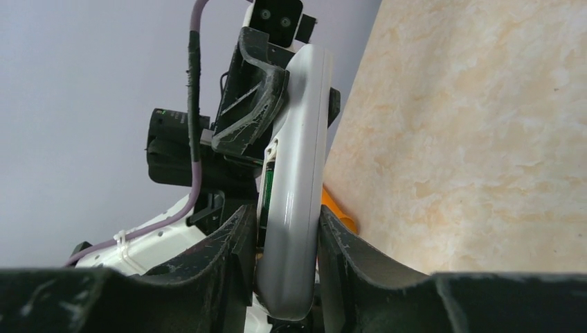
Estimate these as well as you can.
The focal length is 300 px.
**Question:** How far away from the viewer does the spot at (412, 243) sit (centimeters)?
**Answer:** That's 45.3cm.

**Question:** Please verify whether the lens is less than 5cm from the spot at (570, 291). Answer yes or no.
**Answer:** yes

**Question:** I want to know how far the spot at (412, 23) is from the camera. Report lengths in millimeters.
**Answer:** Roughly 598mm from the viewpoint.

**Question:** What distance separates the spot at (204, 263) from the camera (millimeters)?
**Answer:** The camera is 77mm from the spot at (204, 263).

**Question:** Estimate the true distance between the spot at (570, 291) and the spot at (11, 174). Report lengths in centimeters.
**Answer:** About 81.5cm.

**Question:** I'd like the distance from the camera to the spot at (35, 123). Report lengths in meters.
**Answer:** I'd estimate 0.589m.

